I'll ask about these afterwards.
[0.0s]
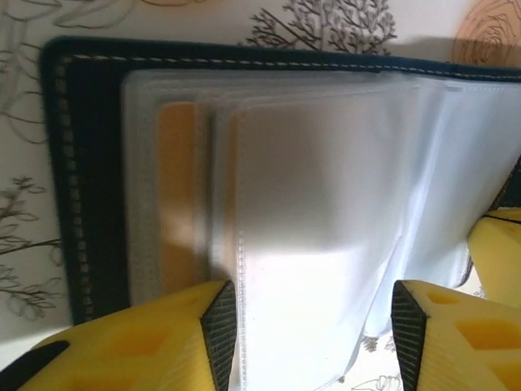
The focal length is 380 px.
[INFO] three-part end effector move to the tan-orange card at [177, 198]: 3.1 cm left; 2.7 cm up; 0.2 cm forward
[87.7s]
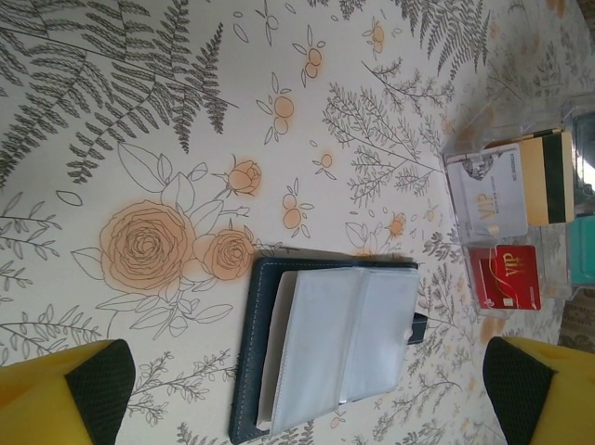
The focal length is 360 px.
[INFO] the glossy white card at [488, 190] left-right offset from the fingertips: 15.8 cm right
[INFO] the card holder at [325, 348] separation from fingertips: 13.8 cm
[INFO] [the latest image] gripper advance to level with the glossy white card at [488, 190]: 22.1 cm
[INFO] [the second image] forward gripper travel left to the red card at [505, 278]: 22.8 cm
